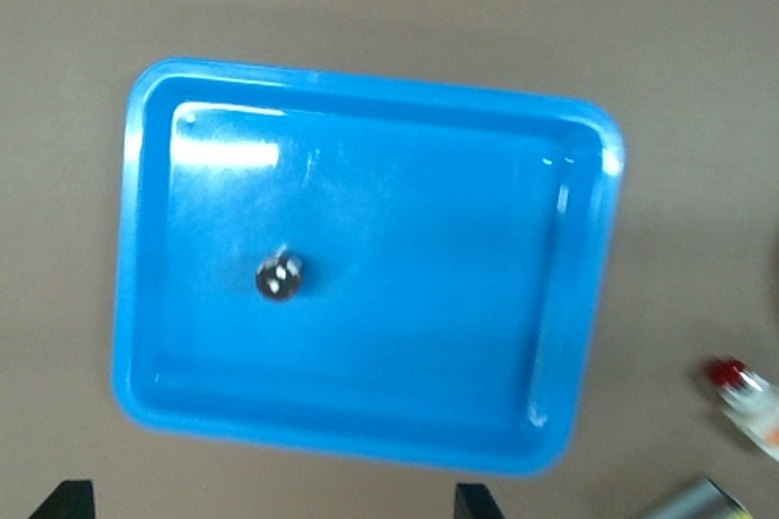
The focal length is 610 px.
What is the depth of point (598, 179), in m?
0.405
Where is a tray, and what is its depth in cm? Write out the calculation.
Location: (431, 220)
Opposite edges: (120, 236), (599, 294)
Apparent size = sqrt((599 - 120)**2 + (294 - 236)**2) = 482 px
Actual size ~ 33.5 cm
Depth = focal length * actual size / apparent size = 610 * 33.5 / 482 = 42.4 cm
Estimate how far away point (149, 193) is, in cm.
43.0
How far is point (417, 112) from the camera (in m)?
0.416
